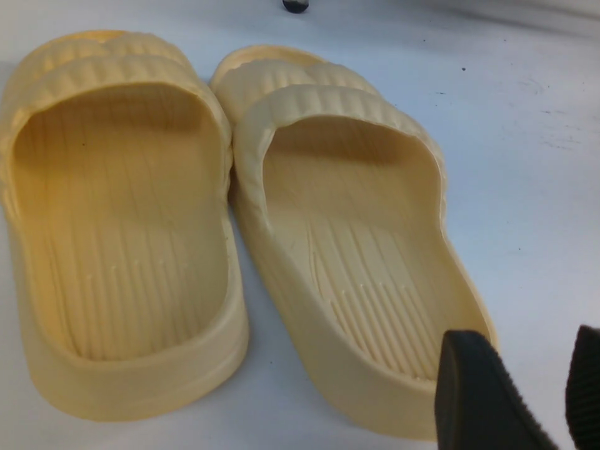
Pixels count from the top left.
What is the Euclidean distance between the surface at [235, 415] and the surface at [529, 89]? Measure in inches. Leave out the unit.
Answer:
14.0
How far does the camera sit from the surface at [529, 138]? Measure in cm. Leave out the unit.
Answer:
38.9
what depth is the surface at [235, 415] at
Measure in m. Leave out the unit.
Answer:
0.212
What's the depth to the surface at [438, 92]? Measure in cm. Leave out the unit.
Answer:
41.7
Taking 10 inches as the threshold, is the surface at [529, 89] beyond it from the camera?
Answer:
Yes.
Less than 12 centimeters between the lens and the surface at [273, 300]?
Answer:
No.
